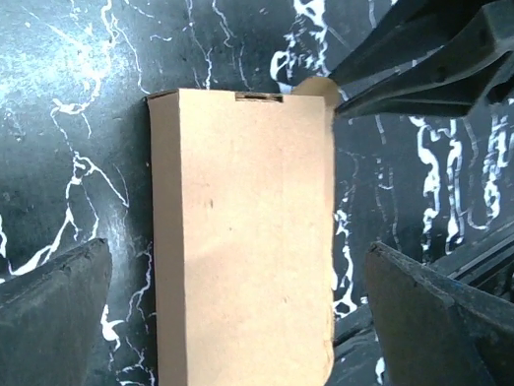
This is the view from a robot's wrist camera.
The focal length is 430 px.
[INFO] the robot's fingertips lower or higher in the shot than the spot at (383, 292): higher
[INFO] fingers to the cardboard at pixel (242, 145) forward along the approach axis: 8cm
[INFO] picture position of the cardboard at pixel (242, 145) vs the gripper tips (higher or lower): higher
